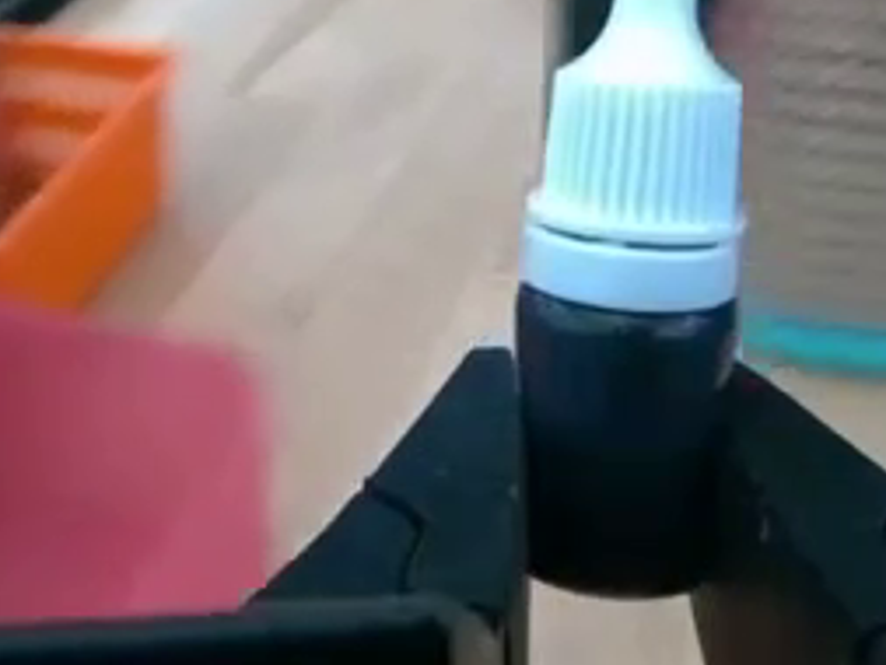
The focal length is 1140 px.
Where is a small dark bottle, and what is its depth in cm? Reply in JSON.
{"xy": [625, 316], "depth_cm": 8.2}
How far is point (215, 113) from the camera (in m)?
0.461
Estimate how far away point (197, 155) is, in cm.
44.0
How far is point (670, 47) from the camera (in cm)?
8.4
